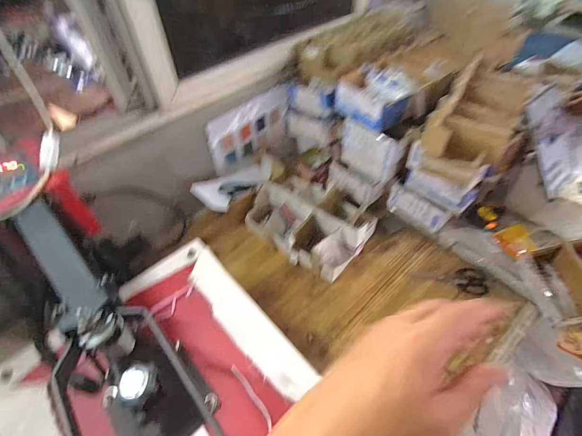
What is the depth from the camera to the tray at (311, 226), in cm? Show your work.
Edges: (252, 205), (360, 253)
True span across the view ≈ 32.3 cm
Apparent span = √((360 - 252)² + (253 - 205)²) = 118 px
Focal length ≈ 320 px
Depth = focal length × true span / apparent span = 320 × 32.3 / 118 = 87.6 cm
